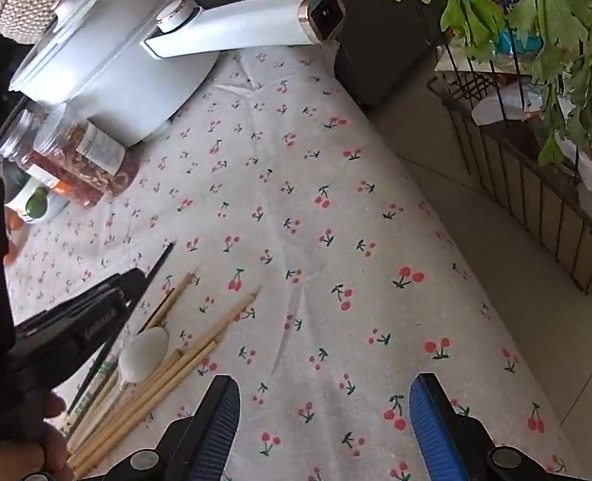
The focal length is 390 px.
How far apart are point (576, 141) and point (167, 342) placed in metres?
0.301

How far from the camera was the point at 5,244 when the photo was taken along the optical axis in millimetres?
144

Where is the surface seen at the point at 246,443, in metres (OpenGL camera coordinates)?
(-0.032, -0.123, -0.218)

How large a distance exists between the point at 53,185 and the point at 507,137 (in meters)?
0.497

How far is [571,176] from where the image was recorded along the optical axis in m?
0.280

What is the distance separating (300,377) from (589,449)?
0.405 metres

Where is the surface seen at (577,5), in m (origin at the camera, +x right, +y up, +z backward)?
(0.096, 0.088, -0.095)

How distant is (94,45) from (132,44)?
3.9 cm

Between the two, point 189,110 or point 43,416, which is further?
point 189,110

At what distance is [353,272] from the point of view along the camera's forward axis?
0.774 ft

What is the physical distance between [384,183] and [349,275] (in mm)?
69

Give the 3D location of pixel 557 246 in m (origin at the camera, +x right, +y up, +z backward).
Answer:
(0.298, 0.000, -0.382)

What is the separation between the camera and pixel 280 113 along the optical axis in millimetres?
347

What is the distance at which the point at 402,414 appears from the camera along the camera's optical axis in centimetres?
18.1

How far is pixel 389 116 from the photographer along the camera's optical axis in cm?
69.2

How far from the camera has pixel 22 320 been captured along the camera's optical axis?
432 mm

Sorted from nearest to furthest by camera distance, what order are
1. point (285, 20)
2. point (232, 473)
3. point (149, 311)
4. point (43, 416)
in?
1. point (43, 416)
2. point (232, 473)
3. point (285, 20)
4. point (149, 311)

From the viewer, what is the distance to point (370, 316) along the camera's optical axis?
215 millimetres

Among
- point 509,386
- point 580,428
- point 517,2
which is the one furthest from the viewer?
point 580,428

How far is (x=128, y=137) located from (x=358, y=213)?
0.301 meters

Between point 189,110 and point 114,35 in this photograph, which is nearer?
point 114,35

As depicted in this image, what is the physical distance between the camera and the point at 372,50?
617 mm

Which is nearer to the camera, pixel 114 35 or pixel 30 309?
pixel 114 35
